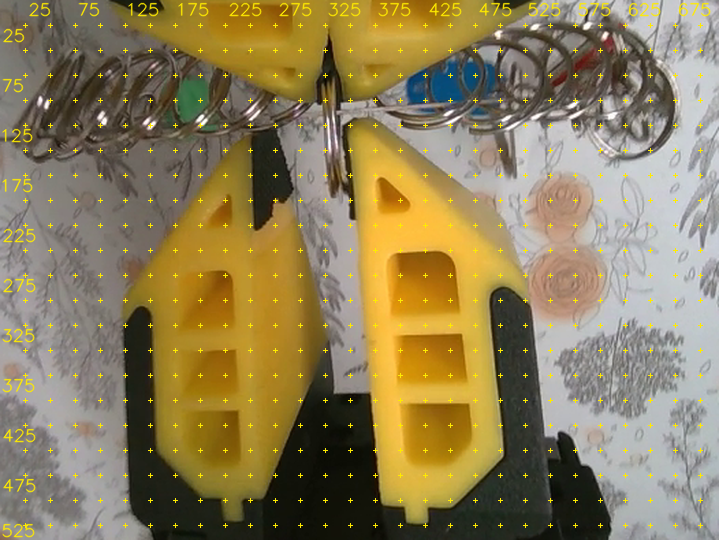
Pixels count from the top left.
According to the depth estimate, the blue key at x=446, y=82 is 0.229m from the camera.
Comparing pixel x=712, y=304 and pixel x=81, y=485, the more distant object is pixel x=81, y=485.
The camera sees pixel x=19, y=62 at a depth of 0.274m.
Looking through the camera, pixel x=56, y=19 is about 0.263m away.
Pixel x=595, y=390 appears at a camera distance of 0.294m.
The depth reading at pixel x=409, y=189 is 0.084m.
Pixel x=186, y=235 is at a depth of 0.092m.
